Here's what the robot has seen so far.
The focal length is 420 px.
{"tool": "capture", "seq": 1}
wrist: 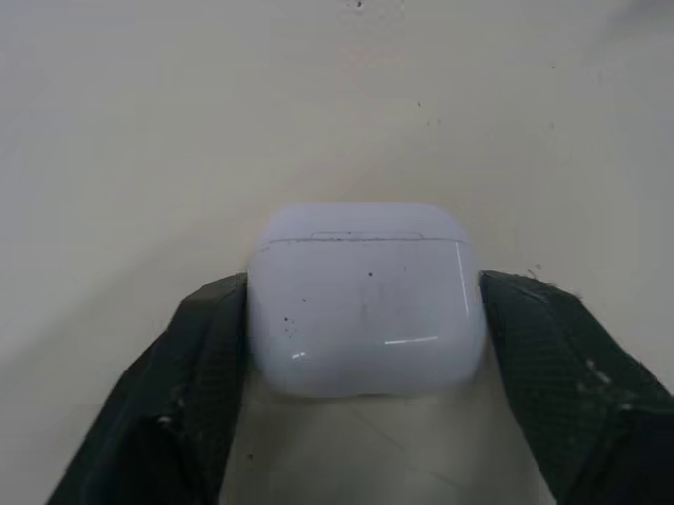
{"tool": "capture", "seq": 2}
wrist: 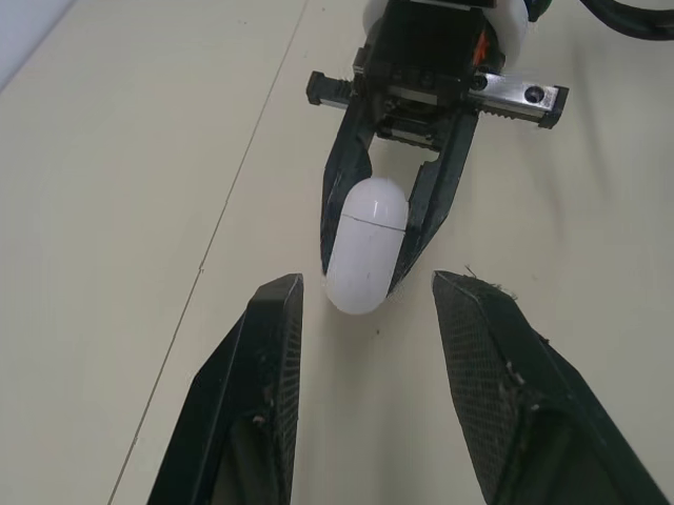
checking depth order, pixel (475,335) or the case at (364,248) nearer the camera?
Pixel (475,335).
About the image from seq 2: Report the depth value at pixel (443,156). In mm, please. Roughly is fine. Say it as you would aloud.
One hundred forty-six millimetres.
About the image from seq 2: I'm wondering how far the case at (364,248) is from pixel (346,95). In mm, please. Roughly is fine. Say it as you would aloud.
Seventy-two millimetres.
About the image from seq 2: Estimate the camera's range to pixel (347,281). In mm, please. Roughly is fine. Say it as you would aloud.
One hundred twenty-eight millimetres.
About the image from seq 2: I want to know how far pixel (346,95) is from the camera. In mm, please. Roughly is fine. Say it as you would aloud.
One hundred sixty-four millimetres.
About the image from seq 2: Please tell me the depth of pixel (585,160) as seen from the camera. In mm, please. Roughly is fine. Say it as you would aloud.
Two hundred fifty-nine millimetres.
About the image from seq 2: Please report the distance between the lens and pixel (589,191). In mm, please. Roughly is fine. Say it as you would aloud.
Two hundred forty-eight millimetres.
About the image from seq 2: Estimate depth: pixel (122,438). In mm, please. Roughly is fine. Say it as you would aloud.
Two hundred forty-seven millimetres.
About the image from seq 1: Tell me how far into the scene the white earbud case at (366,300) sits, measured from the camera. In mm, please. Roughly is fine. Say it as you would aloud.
Eighty-three millimetres.
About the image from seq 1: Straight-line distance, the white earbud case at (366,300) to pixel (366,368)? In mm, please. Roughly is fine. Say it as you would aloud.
Thirteen millimetres.
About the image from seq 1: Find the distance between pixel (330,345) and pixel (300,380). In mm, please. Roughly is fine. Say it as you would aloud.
Nine millimetres.
